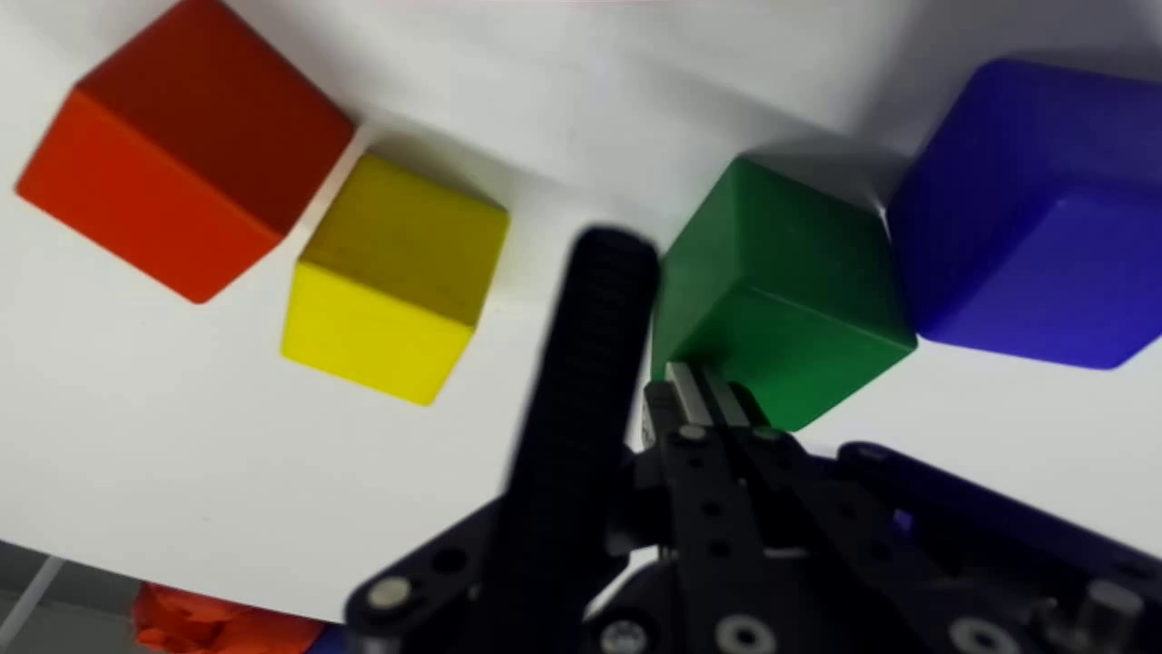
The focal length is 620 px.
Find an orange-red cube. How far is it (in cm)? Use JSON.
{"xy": [182, 154], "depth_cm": 14.2}
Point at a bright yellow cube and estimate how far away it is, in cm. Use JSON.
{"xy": [390, 281], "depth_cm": 16.9}
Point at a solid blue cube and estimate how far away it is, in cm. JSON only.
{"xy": [1043, 219], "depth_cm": 11.9}
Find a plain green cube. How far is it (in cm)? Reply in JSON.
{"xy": [789, 272], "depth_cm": 15.0}
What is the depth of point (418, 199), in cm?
19.1
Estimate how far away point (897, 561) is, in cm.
8.3
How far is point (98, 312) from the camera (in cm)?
28.6
